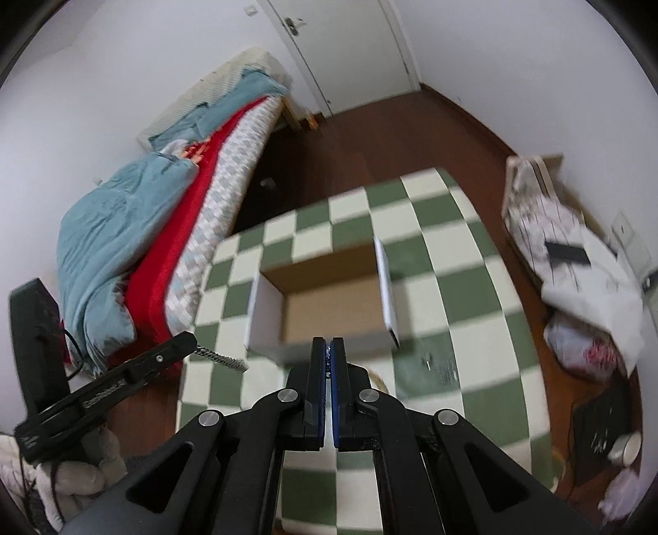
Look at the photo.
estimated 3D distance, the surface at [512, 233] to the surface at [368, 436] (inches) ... 30.5
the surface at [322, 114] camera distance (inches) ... 77.2
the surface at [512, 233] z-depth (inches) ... 23.4
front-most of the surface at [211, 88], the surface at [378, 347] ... surface at [378, 347]
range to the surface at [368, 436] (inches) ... 2.6
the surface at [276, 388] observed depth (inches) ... 13.0
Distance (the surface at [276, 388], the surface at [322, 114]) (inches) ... 91.5
